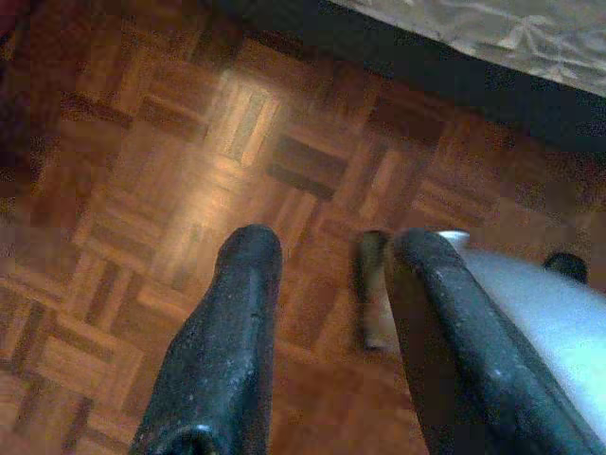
Question: Let me know how far beyond the spot at (481,326) the spot at (104,423) sits along the viewing direction.
Answer: 64.9 cm

Question: Report the depth value at the parquet floor at (143,190).
Answer: 69.0 cm

Question: Depth of the spot at (18,268) minus depth of the spot at (592,254)?
Answer: 9.5 cm

